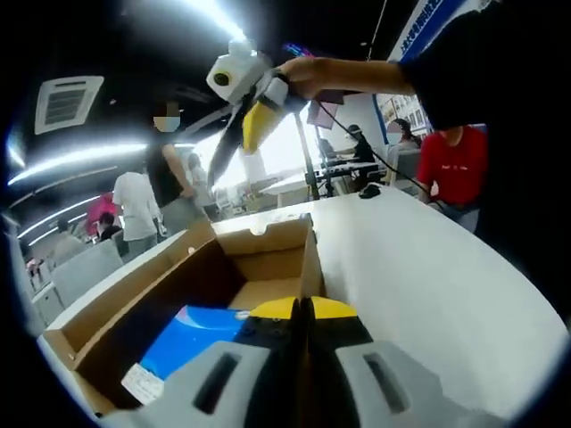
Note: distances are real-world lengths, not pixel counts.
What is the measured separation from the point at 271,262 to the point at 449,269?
27.1cm

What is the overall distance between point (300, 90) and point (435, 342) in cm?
35.7

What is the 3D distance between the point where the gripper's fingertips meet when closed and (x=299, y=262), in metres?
0.161

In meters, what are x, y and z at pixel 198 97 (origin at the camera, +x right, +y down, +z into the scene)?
(-1.762, -2.129, 2.588)

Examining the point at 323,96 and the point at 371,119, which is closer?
the point at 323,96

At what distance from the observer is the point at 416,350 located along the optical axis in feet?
0.369

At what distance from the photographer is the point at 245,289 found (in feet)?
0.950

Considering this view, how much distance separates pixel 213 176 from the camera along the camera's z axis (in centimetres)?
21.8

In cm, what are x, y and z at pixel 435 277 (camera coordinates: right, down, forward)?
(18.6, 8.3, 19.2)

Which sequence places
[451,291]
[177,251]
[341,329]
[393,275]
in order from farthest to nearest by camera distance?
[177,251], [393,275], [451,291], [341,329]

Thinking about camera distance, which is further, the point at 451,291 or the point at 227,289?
the point at 227,289

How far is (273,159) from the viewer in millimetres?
4202

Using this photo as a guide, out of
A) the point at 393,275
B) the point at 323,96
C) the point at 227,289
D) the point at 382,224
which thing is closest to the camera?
the point at 393,275

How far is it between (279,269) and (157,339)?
0.211m

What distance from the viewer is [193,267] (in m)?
0.217

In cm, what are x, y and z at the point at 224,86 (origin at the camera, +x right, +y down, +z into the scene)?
(-9.6, -17.4, 19.6)

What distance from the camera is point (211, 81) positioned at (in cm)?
18.8

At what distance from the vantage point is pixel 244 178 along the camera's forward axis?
441.0cm

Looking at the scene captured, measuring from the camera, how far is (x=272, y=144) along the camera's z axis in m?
4.125

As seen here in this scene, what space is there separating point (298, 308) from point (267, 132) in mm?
144

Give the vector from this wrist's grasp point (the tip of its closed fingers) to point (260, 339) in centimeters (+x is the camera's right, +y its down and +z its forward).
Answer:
(-1.3, 0.3, -5.6)

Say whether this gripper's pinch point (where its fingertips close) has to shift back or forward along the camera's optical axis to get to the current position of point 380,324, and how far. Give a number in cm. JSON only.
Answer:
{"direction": "forward", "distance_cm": 3.8}

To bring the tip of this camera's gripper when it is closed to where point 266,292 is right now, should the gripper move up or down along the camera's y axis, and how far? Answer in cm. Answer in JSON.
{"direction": "down", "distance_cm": 6.7}

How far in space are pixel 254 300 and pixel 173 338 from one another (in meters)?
0.150

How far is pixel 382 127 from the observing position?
12.605 feet

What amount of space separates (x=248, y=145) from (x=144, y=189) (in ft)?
6.359
